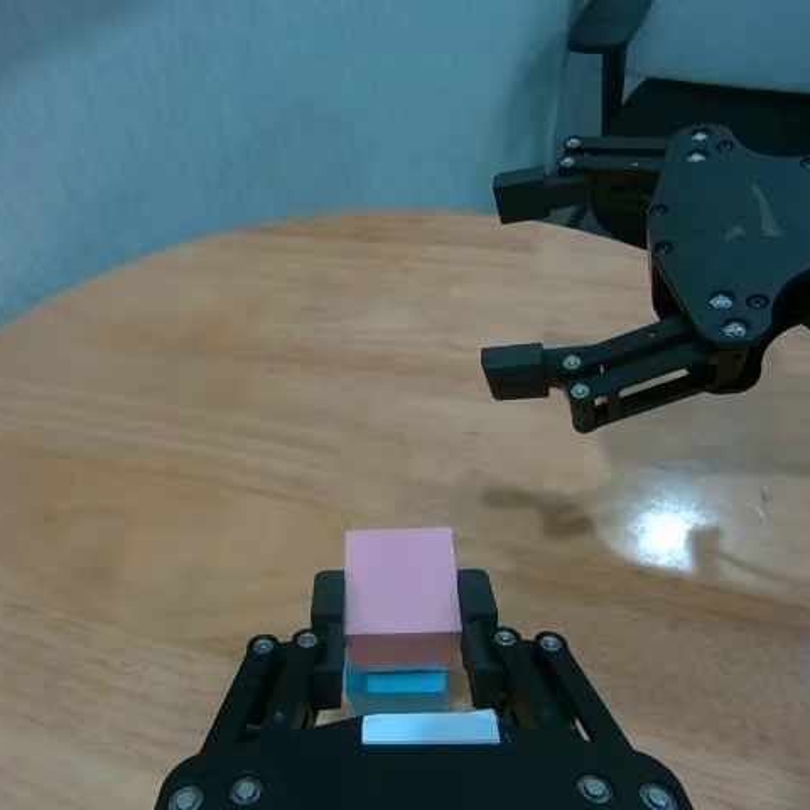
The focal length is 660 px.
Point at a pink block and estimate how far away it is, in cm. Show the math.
Location: (404, 616)
Endpoints: (399, 530), (404, 668)
Apparent span = sqrt((404 - 399)^2 + (668 - 530)^2) = 138 px
Real span ≈ 3.8 cm
Distance = focal length * real span / apparent span = 660 * 3.8 / 138 = 18.2 cm
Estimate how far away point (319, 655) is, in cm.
15.1
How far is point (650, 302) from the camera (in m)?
0.360
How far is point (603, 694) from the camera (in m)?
0.239
